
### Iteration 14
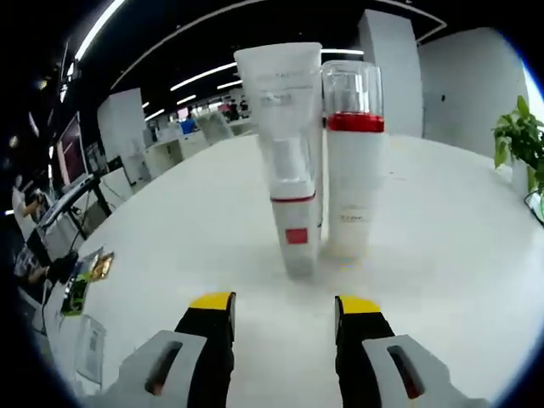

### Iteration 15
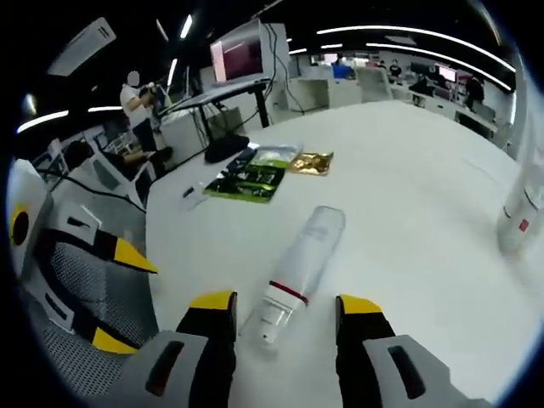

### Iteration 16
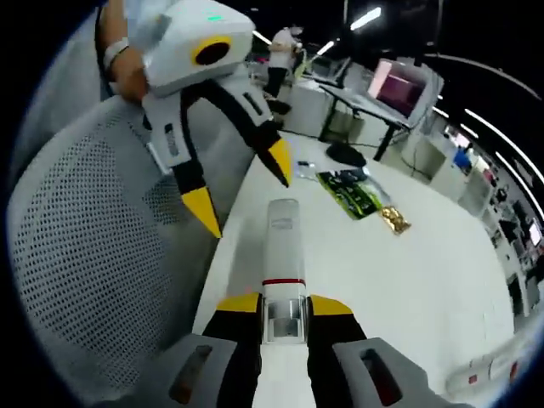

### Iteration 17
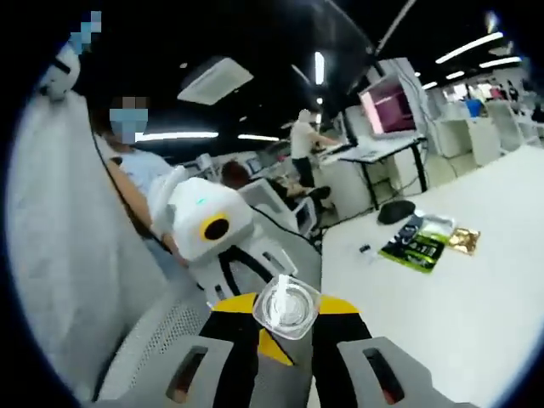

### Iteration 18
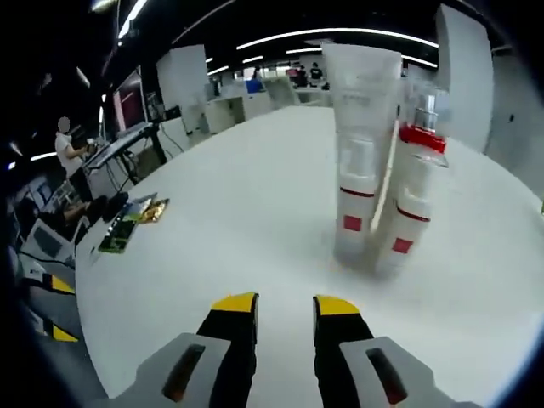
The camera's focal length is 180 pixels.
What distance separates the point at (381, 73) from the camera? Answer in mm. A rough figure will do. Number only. 83
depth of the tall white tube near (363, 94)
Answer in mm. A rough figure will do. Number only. 97
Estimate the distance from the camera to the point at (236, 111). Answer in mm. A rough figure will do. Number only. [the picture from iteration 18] 2975
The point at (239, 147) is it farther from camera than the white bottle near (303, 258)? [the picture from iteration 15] Yep
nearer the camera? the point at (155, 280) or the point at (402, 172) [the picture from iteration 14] point at (155, 280)
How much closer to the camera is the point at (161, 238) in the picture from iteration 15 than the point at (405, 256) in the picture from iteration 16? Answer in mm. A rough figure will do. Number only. 36
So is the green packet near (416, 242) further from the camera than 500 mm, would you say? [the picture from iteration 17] Nope
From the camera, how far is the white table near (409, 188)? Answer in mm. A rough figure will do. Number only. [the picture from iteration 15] 194
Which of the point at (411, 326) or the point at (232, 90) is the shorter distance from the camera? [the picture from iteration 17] point at (411, 326)
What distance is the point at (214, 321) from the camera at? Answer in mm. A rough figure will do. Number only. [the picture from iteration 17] 66
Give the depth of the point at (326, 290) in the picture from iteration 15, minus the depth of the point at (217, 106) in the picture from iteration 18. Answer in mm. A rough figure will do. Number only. -2667
